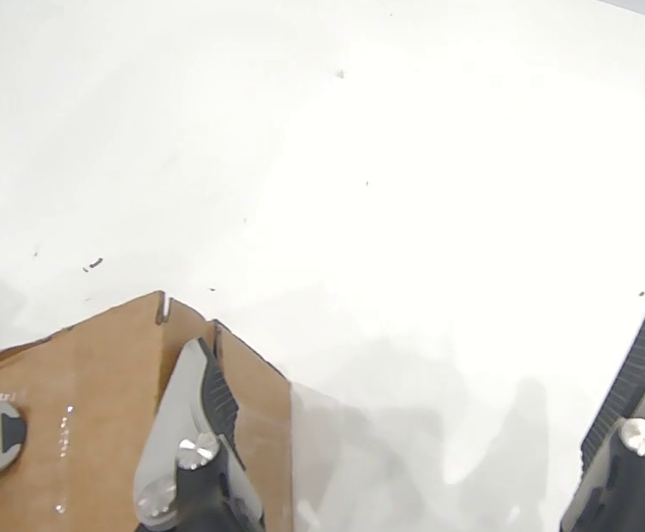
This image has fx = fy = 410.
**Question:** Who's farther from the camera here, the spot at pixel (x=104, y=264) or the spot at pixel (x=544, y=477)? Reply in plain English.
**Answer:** The spot at pixel (x=104, y=264) is the farther one.

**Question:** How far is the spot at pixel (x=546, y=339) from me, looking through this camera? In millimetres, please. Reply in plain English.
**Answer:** 191 mm, roughly.

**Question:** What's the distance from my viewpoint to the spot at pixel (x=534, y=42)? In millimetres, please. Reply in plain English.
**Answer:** Maybe 309 mm.

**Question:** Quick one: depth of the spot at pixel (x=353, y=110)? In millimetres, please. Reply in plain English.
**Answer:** Somewhere near 299 mm.

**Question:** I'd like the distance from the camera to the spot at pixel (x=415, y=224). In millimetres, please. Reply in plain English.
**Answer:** Roughly 242 mm from the viewpoint.

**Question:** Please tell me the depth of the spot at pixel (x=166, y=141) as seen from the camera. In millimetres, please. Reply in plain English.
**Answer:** It's 313 mm away.

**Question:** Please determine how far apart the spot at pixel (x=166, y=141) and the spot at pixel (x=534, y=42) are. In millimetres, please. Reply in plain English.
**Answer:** I'd say 283 mm.

